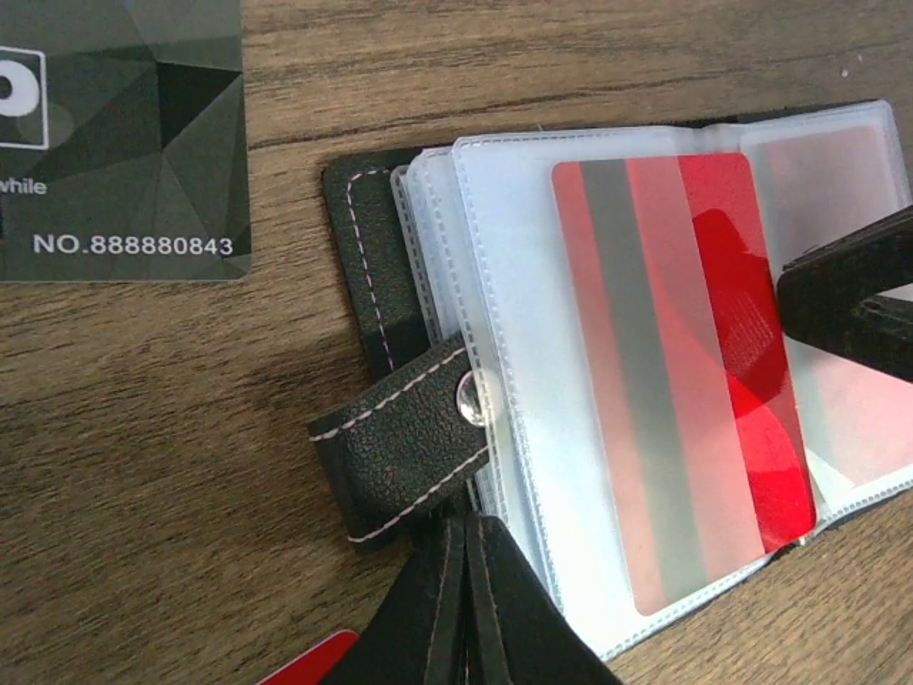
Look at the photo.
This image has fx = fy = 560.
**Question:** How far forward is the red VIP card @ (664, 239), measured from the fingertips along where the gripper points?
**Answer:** 0.036 metres

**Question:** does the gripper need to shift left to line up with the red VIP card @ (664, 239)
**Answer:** No

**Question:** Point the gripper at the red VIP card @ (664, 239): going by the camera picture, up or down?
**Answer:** Up

